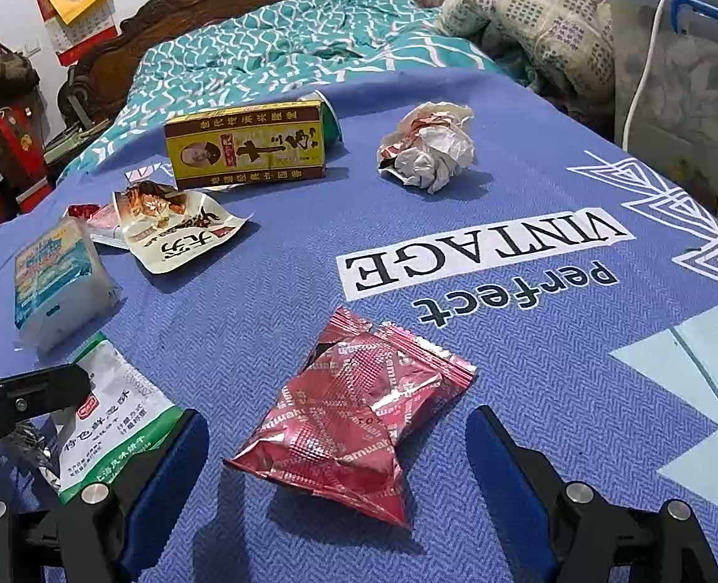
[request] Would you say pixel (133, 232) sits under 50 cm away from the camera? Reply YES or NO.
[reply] YES.
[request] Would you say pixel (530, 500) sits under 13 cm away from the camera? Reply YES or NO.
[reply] YES.
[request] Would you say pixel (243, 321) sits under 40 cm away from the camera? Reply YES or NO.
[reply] YES.
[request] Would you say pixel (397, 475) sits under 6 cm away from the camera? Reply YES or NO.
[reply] NO.
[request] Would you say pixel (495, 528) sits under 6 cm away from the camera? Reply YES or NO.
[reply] NO.
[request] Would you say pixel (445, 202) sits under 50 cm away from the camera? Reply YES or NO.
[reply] YES.
